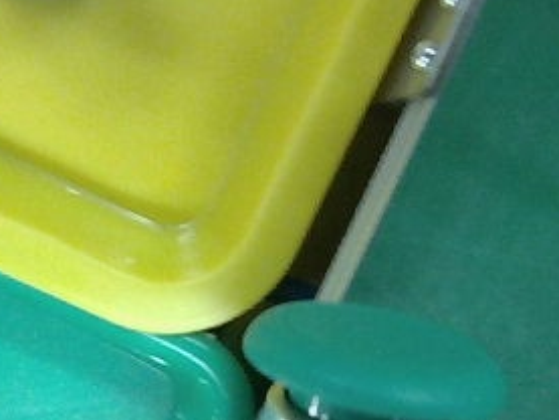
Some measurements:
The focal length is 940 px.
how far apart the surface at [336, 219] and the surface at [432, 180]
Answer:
approx 4.7 cm
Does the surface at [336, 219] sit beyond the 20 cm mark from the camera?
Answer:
Yes
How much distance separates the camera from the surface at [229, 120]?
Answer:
27.2 cm.
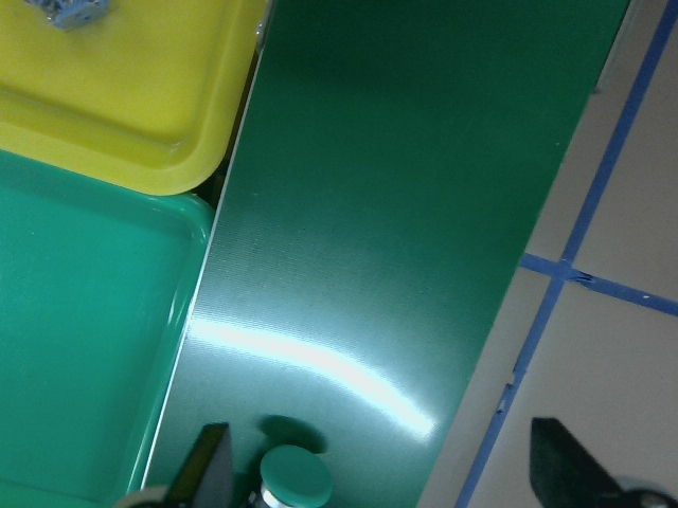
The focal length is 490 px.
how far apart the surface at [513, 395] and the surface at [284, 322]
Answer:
approx 20.1 cm
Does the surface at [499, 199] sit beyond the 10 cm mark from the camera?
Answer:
Yes
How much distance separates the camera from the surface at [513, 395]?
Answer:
35.7 cm.
